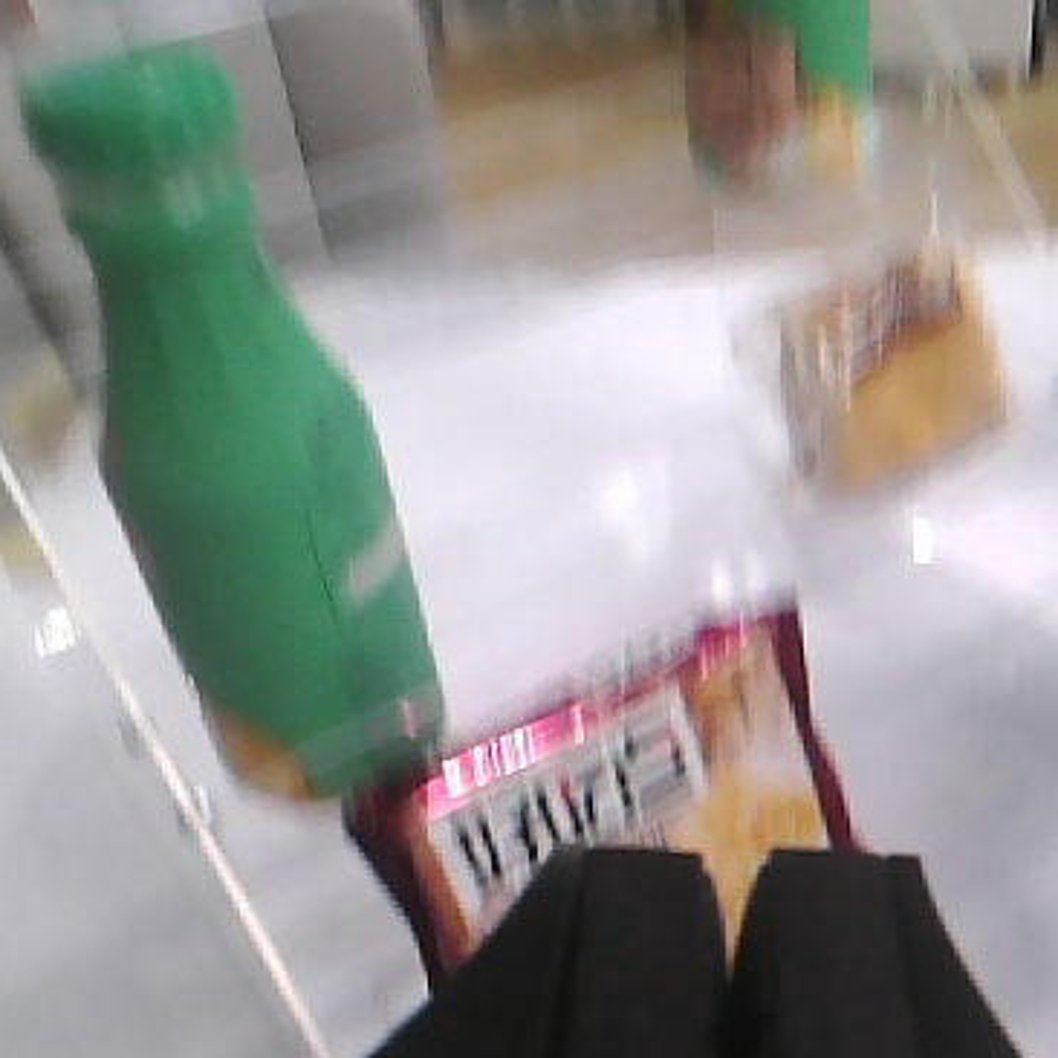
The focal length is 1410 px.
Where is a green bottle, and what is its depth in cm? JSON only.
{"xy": [244, 469], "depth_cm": 32.9}
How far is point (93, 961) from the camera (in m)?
0.497
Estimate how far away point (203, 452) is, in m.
0.326
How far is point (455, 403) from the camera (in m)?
0.782
